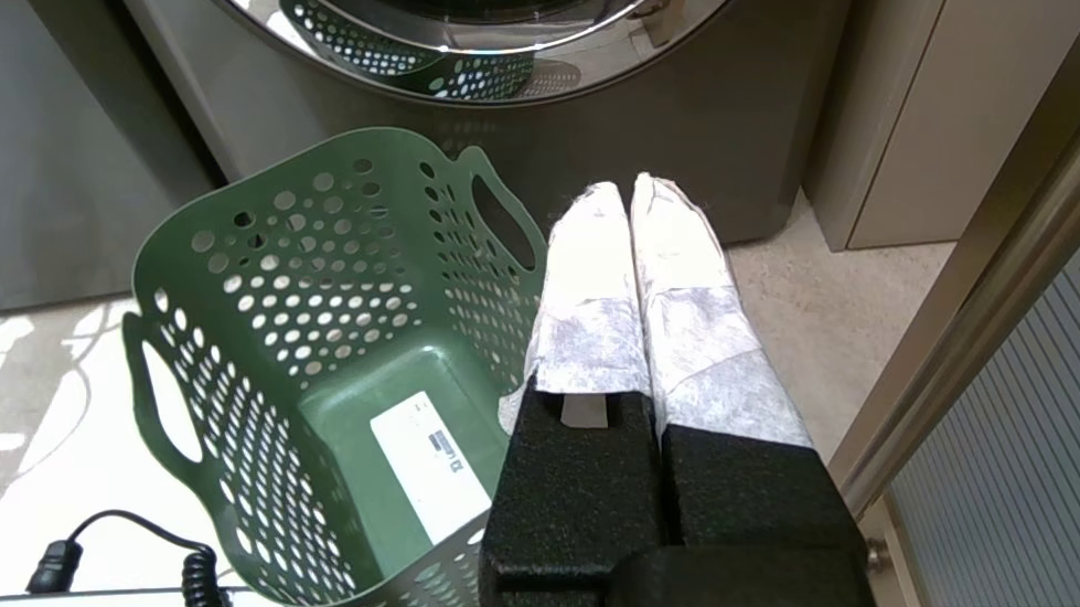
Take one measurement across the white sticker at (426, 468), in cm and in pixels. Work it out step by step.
True span ≈ 6.7 cm
Endpoints: (401, 483), (459, 449)
Apparent span = √((459 − 401)² + (483 − 449)²) = 67 px
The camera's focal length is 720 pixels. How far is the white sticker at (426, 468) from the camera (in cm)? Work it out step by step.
Distance = focal length × true span / apparent span = 720 × 6.7 / 67 = 72.0 cm
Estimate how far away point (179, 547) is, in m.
0.709
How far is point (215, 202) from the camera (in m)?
0.601
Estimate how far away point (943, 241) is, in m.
0.876
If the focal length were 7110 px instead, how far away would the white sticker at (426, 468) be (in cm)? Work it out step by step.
Distance = focal length × true span / apparent span = 7110 × 6.7 / 67 = 711.0 cm
